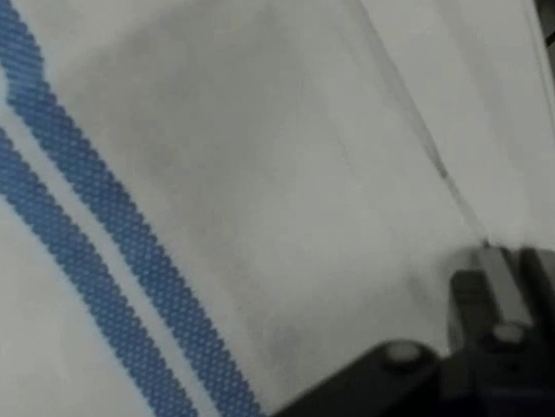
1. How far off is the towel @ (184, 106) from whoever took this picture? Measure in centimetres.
Approximately 18.2 cm.
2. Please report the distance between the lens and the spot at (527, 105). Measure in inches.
Approximately 6.3 in.
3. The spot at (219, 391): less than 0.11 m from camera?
No.
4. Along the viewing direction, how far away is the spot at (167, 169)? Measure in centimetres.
Approximately 18.6 cm.
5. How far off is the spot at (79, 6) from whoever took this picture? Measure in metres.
Approximately 0.181 m.
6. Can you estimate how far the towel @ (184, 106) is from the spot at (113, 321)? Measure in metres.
Approximately 0.056 m.
